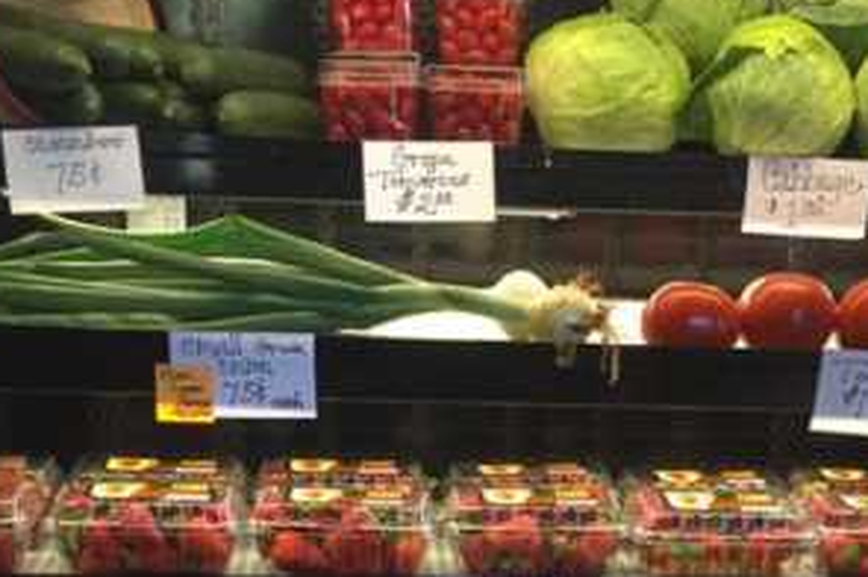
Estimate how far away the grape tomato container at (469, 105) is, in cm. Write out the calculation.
Endpoints: (427, 104), (524, 104)
Physical size ≈ 12.2 cm
Size in the image = 524 - 427 = 97 px
Focal length ≈ 1380 px
Distance from the camera = focal length * physical size / size in the image = 1380 * 12.2 / 97 = 173.6 cm
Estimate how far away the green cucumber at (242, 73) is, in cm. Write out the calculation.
Endpoints: (173, 66), (309, 75)
Physical size ≈ 16.7 cm
Size in the image = sqrt((309 - 173)^2 + (75 - 66)^2) = 136 px
Distance from the camera = focal length * physical size / size in the image = 1380 * 16.7 / 136 = 169.5 cm
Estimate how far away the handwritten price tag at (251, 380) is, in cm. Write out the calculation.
Endpoints: (168, 362), (315, 365)
Physical size ≈ 17.5 cm
Size in the image = sqrt((315 - 168)^2 + (365 - 362)^2) = 147 px
Distance from the camera = focal length * physical size / size in the image = 1380 * 17.5 / 147 = 164.3 cm
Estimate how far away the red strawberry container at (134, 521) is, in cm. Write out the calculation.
Endpoints: (52, 515), (239, 513)
Physical size ≈ 24.4 cm
Size in the image = sqrt((239 - 52)^2 + (515 - 513)^2) = 187 px
Distance from the camera = focal length * physical size / size in the image = 1380 * 24.4 / 187 = 180.1 cm
